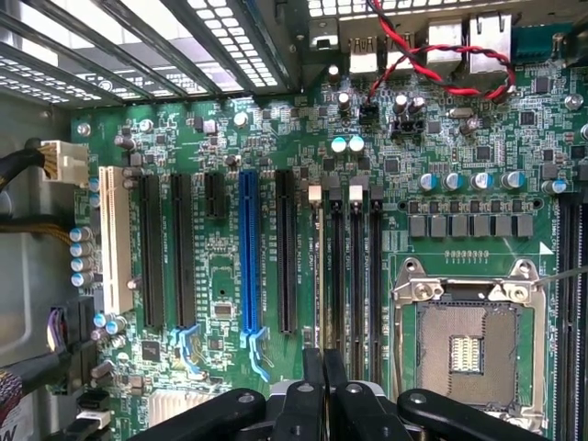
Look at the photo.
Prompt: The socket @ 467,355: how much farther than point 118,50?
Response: That's about 4.5 cm.

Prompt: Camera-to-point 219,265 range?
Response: It's roughly 21.4 cm from the lens.

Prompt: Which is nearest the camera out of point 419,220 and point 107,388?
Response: Going with point 419,220.

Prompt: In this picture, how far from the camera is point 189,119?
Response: Around 21.3 cm.

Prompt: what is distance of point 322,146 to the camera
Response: 20.2 cm, roughly.

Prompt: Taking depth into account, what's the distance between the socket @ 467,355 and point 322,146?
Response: That's roughly 13.8 cm.

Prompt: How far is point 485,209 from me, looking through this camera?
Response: Depth: 18.8 cm.

